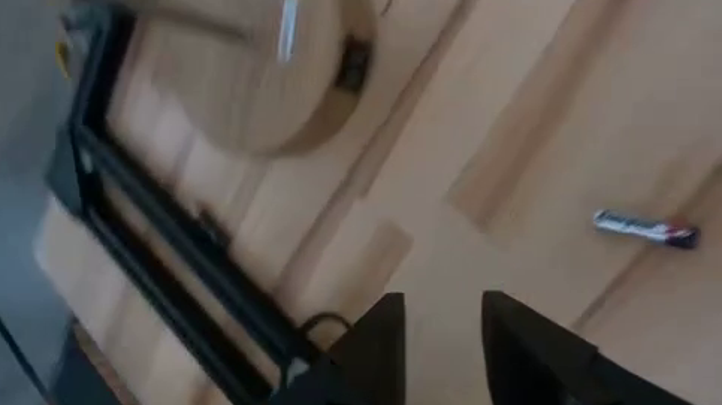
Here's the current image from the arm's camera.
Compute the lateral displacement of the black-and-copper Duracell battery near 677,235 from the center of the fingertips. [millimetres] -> I'd say 116 mm right.
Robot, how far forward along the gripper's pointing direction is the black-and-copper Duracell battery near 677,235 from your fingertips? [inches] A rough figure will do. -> That'd be 4 in.
